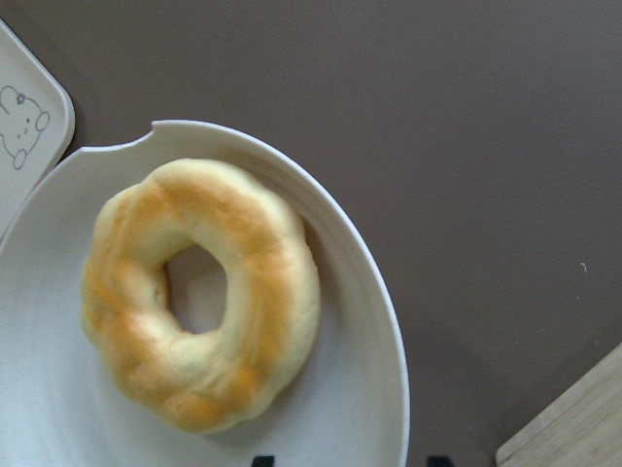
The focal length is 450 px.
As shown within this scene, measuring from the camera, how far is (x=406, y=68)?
27.0 cm

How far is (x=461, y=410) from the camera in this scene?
265mm

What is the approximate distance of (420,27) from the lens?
26.6cm

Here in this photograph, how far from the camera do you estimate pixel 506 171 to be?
25.2cm

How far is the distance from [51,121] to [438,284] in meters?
0.332

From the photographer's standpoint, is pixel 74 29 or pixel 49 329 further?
pixel 74 29

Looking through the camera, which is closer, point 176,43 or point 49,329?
point 49,329

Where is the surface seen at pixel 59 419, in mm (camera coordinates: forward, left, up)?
(217, 123, -91)

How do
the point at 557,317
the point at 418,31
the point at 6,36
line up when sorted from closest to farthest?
the point at 557,317, the point at 418,31, the point at 6,36

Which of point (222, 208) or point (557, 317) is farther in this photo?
point (557, 317)

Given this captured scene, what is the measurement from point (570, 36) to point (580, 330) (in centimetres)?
15.8

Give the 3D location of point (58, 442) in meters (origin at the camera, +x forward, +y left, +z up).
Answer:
(0.214, 0.121, -0.101)

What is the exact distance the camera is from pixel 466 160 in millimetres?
260

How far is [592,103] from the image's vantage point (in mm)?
237

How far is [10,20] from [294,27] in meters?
0.271

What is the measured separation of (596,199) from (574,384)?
0.328ft

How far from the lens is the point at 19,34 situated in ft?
1.256

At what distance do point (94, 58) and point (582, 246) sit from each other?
0.366m

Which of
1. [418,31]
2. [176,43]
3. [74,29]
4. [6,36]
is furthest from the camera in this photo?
[6,36]

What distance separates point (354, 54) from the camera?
0.281 m

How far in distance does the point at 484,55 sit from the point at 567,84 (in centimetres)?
4.6

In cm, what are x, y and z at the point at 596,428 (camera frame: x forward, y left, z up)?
(23.7, -15.0, -10.4)

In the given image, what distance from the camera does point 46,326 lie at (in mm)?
225
